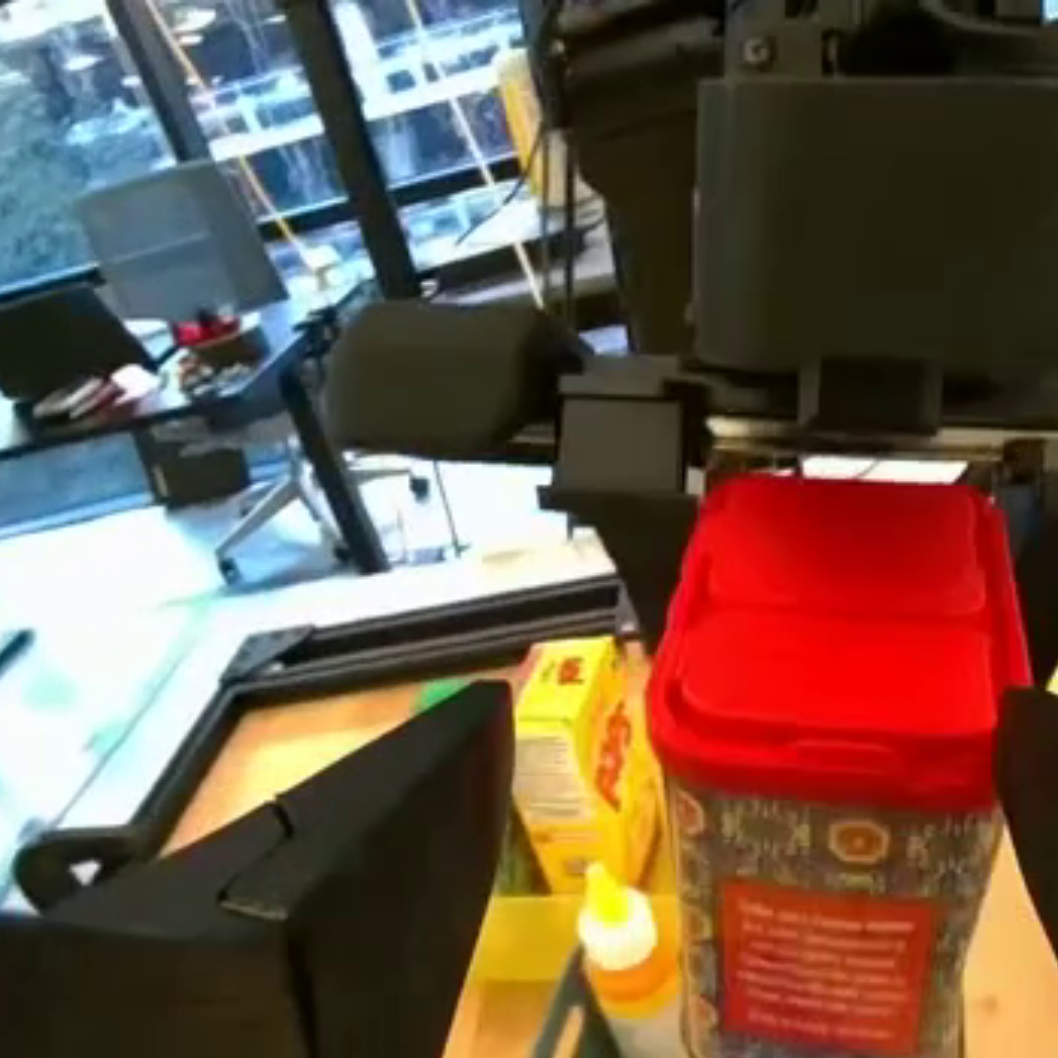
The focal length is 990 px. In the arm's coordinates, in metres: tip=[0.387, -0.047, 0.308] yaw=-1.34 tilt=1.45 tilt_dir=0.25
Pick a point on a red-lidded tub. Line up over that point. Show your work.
Red-lidded tub: at (844, 656)
Where the gripper would land: (763, 784)
Error right in the picture ≈ 0.012 m
Error up in the picture ≈ 0.014 m
Picture right, in the arm's axes = (cos(yaw), sin(yaw)) = (cos(-1.34), sin(-1.34)) = (0.229, -0.973)
Picture up, in the arm's axes = (-sin(yaw), cos(yaw)) = (0.973, 0.229)
Move = error right × picture right + error up × picture up = 0.012 × (0.229, -0.973) + 0.014 × (0.973, 0.229) = (0.016, -0.008) m
Goal = tip + move = (0.387, -0.047) + (0.016, -0.008) = (0.403, -0.055) m
Distance to move = √(0.016² + (-0.008)²) = 0.018 m
Lined up already (within 0.02 m)? 0.018 < 0.02, so yes
